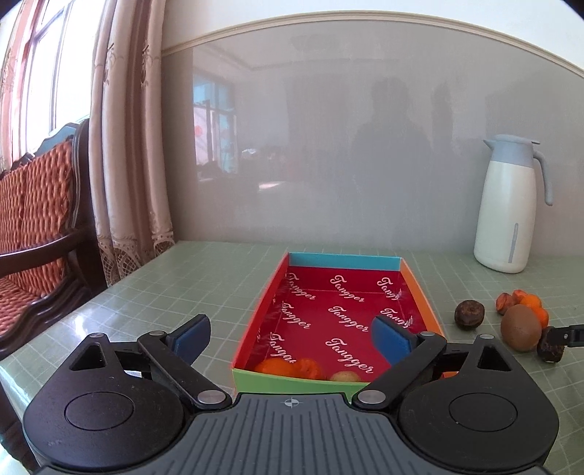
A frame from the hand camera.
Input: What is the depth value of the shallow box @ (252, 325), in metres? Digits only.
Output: 0.228
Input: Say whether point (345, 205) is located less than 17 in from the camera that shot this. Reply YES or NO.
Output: NO
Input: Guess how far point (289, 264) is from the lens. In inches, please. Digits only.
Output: 15.5
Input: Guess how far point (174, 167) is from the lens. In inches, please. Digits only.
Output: 25.6
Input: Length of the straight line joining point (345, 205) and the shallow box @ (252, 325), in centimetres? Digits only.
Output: 42.2
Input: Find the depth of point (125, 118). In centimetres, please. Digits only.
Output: 51.1
